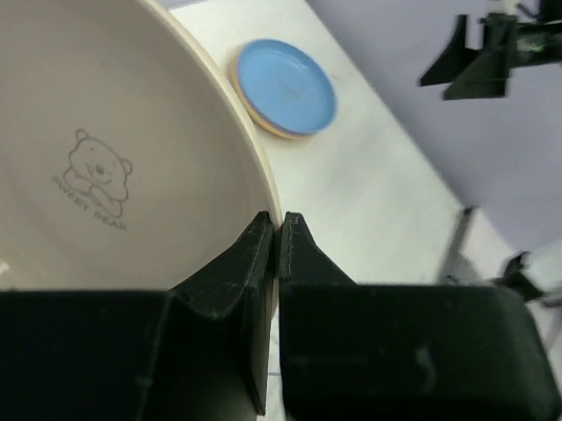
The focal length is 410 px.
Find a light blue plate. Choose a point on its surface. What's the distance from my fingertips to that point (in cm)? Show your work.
Where the fingertips would meet: at (278, 221), depth ~ 14.9 cm
Light blue plate: at (286, 87), depth ~ 74.1 cm
Ahead = object depth - fingertip depth = 74.1 - 14.9 = 59.2 cm
Right of the fingertips ~ -1.0 cm
Down from the fingertips ~ -17.9 cm
Distance = sqrt(ahead**2 + right**2 + down**2) = sqrt(59.2**2 + (-1.0)**2 + (-17.9)**2) = 61.9 cm
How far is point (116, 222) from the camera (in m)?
0.185
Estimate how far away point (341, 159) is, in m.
0.786
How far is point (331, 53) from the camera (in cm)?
92.0
